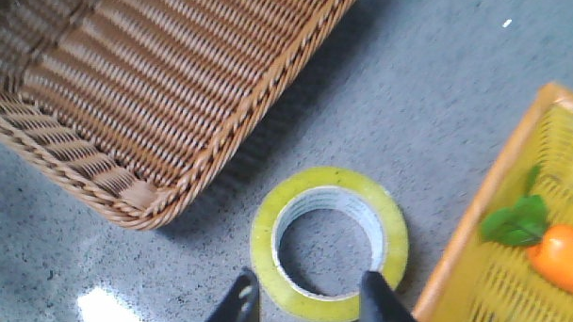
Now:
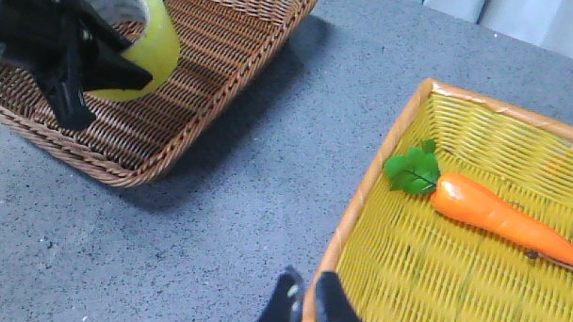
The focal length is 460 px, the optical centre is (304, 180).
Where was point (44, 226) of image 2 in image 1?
[42, 248]
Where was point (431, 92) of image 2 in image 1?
[552, 104]
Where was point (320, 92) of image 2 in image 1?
[390, 71]
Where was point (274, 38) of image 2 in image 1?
[340, 0]
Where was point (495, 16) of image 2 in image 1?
out of view
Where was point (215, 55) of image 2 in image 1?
[252, 7]
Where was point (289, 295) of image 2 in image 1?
on the gripper
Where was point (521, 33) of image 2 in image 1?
out of view
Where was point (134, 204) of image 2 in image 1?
hidden
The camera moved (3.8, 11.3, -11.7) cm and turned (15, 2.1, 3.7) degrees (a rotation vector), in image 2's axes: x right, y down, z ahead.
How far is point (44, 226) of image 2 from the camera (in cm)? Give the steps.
Same point in image 1: (42, 248)
Lens distortion: small
Corrected for the turn = (42, 248) rotated by (-15, -2.1, -3.7) degrees = (5, 402)
Parallax in y = 402 − 226 = 176 px
Pixels from centre = 402 − 180 = 222 px
Depth = (focal length × move down − pixels from centre × move ahead) ÷ parallax = (460 × 11.3 − 222 × (-11.7)) ÷ 176 = (5198 − (-2597.4)) ÷ 176 = 7795.4 ÷ 176 = 44.3 cm
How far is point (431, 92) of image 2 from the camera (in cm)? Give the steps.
Same point in image 1: (552, 104)
Lens distortion: small
Corrected for the turn = (552, 104) rotated by (-15, -2.1, -3.7) degrees = (526, 211)
Parallax in y = 211 − 92 = 119 px
Pixels from centre = 211 − 180 = 31 px
Depth = (focal length × move down − pixels from centre × move ahead) ÷ parallax = (460 × 11.3 − 31 × (-11.7)) ÷ 119 = (5198 − (-362.7)) ÷ 119 = 5560.7 ÷ 119 = 46.7 cm
